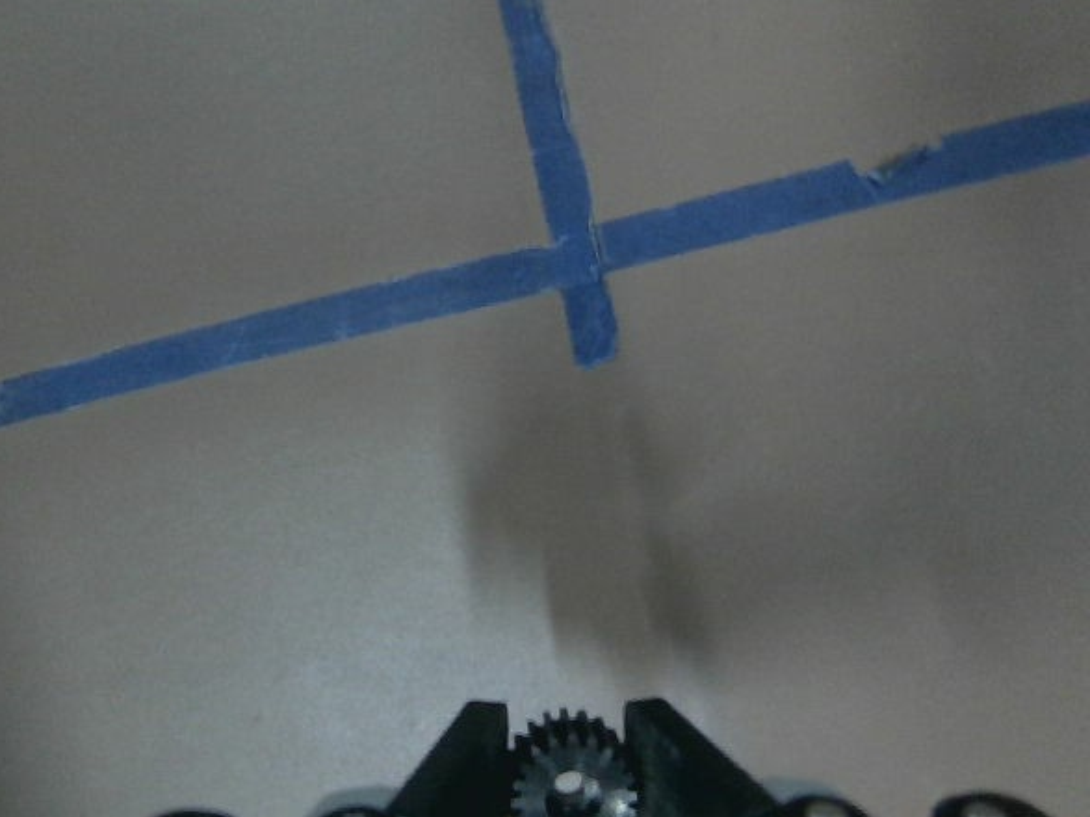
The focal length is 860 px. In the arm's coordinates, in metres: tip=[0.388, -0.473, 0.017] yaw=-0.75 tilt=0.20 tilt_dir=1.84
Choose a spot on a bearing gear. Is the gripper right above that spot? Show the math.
Bearing gear: pixel (572, 788)
Going straight down, the gripper lands at: (574, 702)
Error right in the image ~ 0.004 m
Error up in the image ~ -0.001 m
Image right, in the arm's axes = (cos(yaw), sin(yaw)) = (cos(-0.75), sin(-0.75)) = (0.732, -0.682)
Image up, in the arm's axes = (-sin(yaw), cos(yaw)) = (0.682, 0.732)
Move = error right * image right + error up * image up = 0.004 * (0.732, -0.682) + (-0.001) * (0.682, 0.732) = (0.002, -0.003) m
New position = tip + move = (0.388, -0.473) + (0.002, -0.003) = (0.390, -0.476) m
Distance to move = sqrt(0.002**2 + (-0.003)**2) = 0.004 m
Lined up (within 0.02 m)? 0.004 < 0.02, so yes
